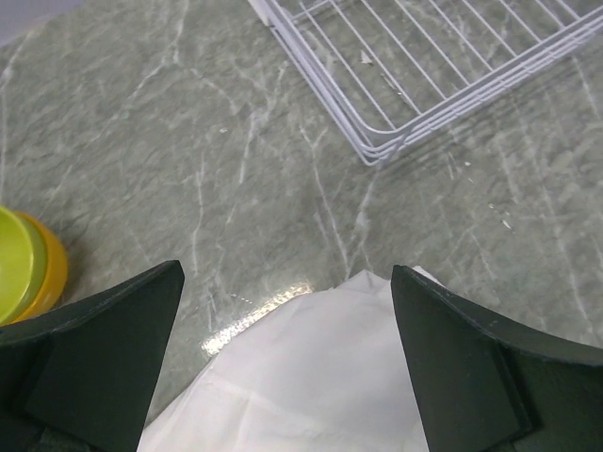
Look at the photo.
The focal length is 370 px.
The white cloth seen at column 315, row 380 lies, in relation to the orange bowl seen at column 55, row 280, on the right side of it in the image.
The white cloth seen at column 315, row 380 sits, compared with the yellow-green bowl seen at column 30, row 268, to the right in the photo.
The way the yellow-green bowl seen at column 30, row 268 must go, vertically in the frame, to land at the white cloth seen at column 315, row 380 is down.
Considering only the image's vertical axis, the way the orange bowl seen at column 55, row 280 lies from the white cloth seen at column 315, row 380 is up.
